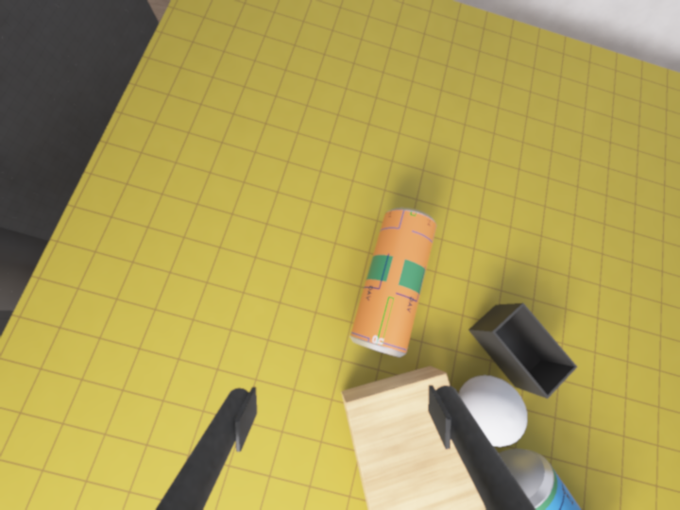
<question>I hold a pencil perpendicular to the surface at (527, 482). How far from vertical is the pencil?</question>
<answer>90 degrees</answer>
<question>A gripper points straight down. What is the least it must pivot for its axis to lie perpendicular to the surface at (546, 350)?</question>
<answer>90 degrees</answer>
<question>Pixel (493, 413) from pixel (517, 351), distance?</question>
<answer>9.2 cm</answer>
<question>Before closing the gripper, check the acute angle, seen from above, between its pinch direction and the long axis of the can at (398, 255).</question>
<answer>72 degrees</answer>
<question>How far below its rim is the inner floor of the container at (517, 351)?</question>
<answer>4.1 cm</answer>
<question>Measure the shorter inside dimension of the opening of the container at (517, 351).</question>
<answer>3.9 cm</answer>
